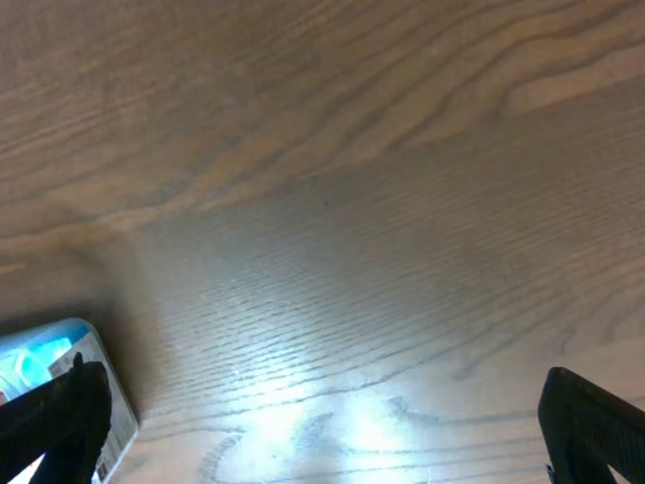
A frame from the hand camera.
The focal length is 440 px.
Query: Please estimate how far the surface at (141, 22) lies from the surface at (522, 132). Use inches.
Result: 10.3 inches.
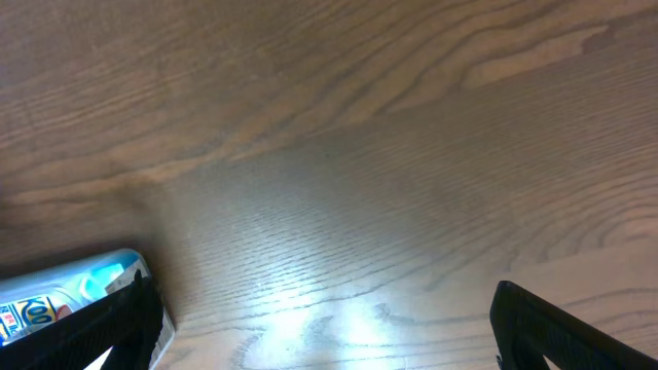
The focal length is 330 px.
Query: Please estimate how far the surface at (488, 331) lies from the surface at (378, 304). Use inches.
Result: 4.5 inches.
